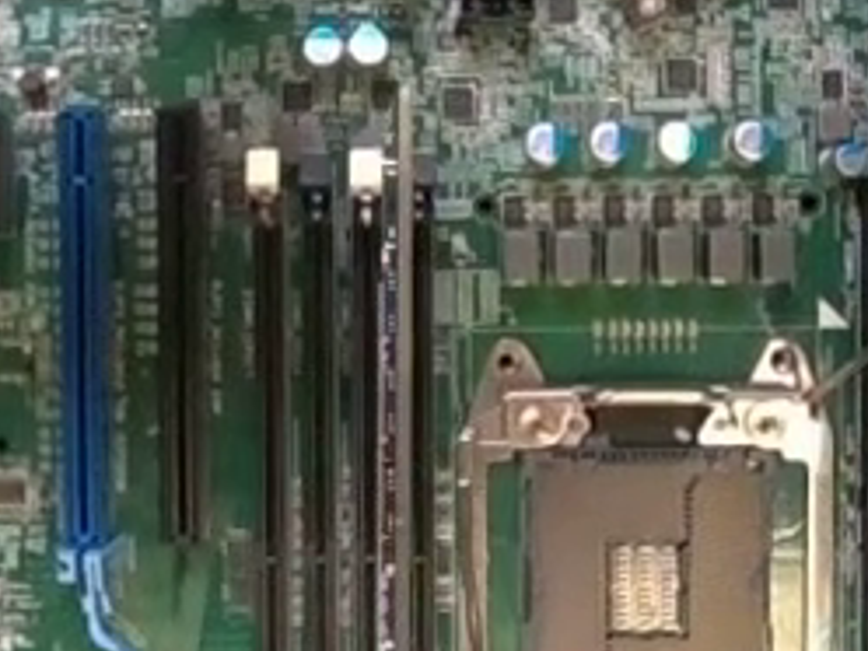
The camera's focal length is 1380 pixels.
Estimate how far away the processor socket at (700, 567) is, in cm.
28.5
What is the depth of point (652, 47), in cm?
28.6
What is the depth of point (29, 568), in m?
0.295
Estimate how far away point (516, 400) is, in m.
0.285
